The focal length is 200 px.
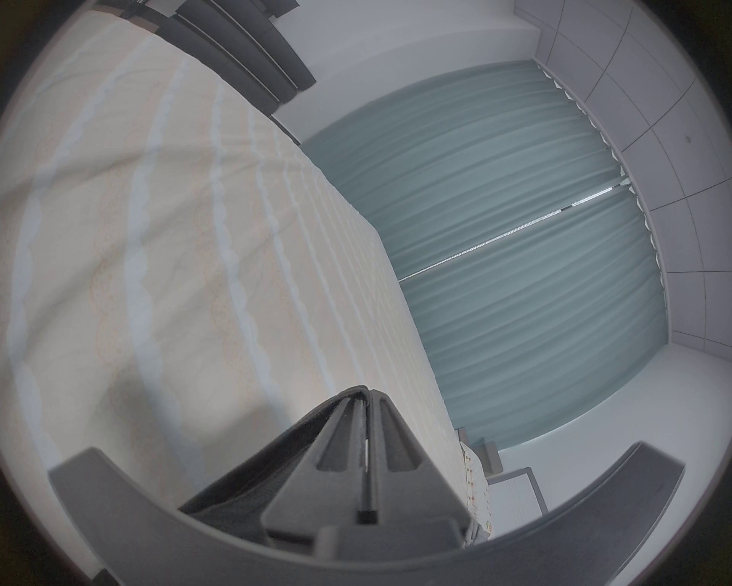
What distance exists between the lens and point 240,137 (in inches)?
8.07

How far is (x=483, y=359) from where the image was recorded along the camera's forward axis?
1.256 metres

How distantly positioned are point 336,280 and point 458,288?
3.921 ft

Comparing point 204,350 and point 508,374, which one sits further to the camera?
point 508,374

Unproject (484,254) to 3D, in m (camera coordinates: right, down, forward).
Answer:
(0.833, -0.267, 1.236)

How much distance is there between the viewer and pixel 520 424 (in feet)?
3.801

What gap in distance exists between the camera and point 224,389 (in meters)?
0.104

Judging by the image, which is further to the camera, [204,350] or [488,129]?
[488,129]

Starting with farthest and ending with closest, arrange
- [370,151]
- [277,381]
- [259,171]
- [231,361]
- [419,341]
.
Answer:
[370,151]
[419,341]
[259,171]
[277,381]
[231,361]

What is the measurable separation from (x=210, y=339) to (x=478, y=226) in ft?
5.015

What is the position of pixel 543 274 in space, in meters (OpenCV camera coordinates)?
(1.271, -0.129, 1.103)

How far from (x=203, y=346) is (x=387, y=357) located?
37.3 centimetres

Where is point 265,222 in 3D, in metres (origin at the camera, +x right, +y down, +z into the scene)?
(-0.117, -0.082, 0.210)

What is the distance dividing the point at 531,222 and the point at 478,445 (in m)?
1.821

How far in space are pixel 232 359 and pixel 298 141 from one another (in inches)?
89.17

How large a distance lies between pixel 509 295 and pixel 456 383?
74.8 cm

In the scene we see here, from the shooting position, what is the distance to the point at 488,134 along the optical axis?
45.35 inches

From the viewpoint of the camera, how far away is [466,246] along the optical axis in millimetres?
1271

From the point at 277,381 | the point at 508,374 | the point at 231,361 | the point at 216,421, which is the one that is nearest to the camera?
the point at 216,421

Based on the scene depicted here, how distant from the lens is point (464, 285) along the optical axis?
1.288 m

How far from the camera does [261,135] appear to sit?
10.37 inches

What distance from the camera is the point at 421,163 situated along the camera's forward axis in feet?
4.373

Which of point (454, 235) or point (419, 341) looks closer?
point (419, 341)
